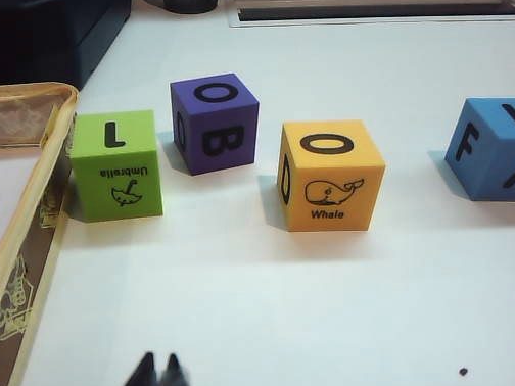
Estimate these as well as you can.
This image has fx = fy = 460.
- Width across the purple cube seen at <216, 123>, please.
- Maybe 0.065 m.
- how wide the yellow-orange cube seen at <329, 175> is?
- Approximately 0.068 m.
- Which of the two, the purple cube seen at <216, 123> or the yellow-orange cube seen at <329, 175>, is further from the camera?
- The purple cube is further.
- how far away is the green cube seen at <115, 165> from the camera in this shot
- It's about 0.274 m away.
